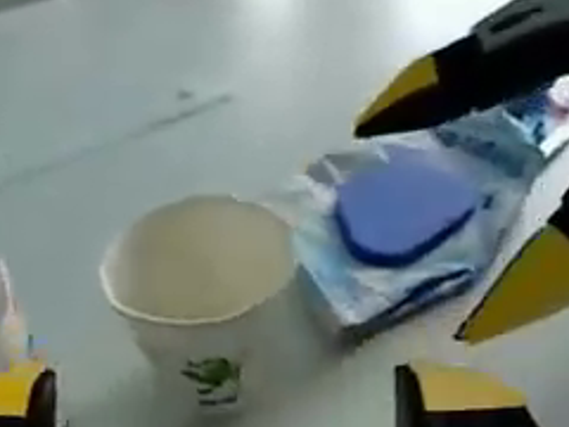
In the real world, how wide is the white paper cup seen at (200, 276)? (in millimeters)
about 67 mm
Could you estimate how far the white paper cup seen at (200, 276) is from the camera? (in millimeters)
about 208 mm
